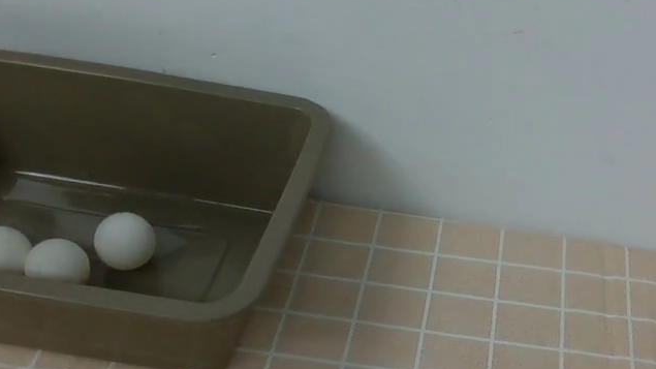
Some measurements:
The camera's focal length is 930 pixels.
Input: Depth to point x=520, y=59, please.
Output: 24.5 inches.
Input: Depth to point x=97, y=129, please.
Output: 28.4 inches.
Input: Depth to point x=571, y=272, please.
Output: 26.4 inches.
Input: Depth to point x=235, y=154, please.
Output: 27.8 inches.
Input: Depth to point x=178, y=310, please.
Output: 20.6 inches.
